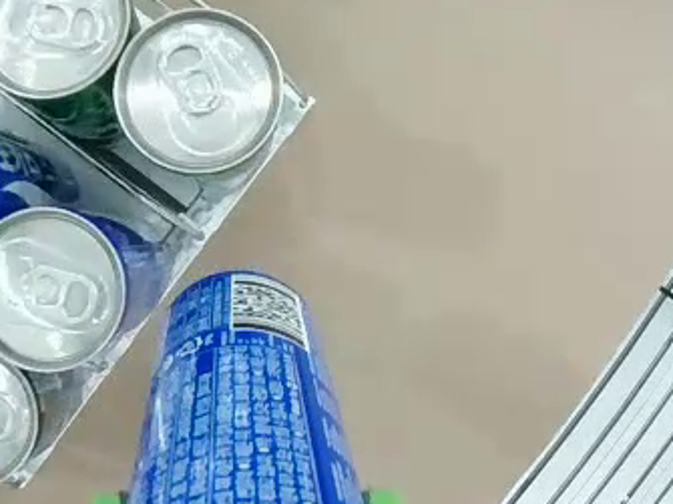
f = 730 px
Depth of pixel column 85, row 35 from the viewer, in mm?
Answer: 211
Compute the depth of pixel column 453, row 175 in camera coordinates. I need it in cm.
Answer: 37.5
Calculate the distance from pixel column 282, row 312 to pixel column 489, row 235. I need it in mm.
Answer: 219
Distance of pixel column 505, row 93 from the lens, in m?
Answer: 0.378
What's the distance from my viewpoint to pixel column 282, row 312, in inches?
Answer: 7.2
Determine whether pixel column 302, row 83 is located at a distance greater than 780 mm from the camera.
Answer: Nope.
